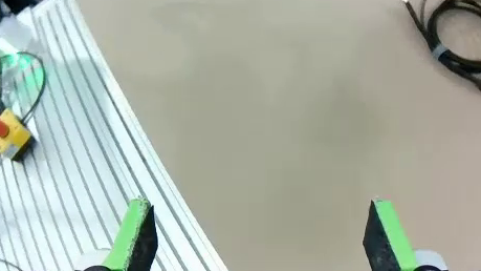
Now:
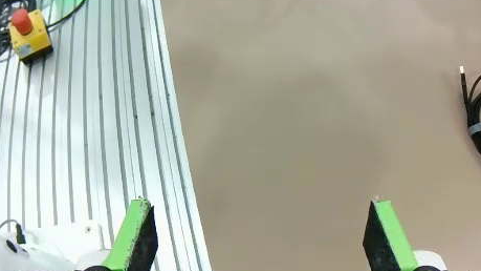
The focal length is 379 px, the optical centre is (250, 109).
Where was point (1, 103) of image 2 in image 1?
[11, 205]
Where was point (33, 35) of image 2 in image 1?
[11, 134]
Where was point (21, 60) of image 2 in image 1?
[12, 159]
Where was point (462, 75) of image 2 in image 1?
[407, 4]
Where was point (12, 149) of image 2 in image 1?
[36, 242]
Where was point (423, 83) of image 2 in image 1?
[371, 27]
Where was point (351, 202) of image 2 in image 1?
[341, 171]
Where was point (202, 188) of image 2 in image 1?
[202, 213]
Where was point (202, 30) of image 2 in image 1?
[149, 68]
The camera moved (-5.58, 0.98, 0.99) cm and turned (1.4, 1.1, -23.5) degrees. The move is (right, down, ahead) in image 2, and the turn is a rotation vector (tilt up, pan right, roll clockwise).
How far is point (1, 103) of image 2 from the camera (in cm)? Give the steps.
Match in image 1: (11, 205)
Lens distortion: too large to triangulate
Depth ≈ 62.7 cm
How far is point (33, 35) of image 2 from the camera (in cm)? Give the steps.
Match in image 1: (11, 134)
Lens distortion: too large to triangulate
Depth ≈ 64.5 cm
